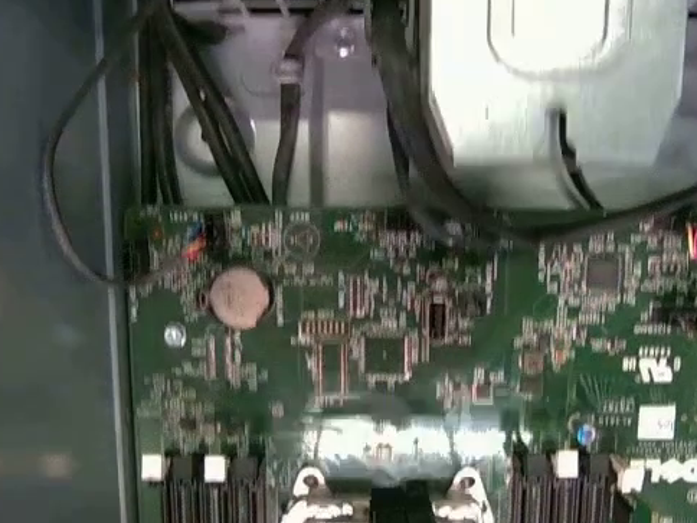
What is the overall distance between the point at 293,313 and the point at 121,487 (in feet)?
0.28

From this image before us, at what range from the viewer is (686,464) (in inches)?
7.75

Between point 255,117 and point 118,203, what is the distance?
0.06 meters

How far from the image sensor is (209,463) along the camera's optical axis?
0.18 metres

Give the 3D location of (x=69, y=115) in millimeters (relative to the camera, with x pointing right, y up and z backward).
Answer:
(-76, 40, -158)

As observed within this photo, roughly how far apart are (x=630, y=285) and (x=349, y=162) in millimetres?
106

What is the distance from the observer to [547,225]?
181 mm

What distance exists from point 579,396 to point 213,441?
0.426 feet

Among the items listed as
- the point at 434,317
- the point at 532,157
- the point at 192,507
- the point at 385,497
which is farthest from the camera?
the point at 192,507

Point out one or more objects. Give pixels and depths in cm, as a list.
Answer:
- green board (386, 343): 19.6 cm

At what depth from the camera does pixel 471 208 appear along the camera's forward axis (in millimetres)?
140

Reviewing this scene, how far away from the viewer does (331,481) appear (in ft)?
0.66

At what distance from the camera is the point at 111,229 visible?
0.19 metres

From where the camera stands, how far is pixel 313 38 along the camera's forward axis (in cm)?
19.6

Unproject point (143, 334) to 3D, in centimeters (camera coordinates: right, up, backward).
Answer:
(-7.1, -2.5, -19.9)

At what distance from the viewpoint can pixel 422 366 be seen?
0.645 ft

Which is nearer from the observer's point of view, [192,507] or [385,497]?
[385,497]

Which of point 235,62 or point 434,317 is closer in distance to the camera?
point 434,317
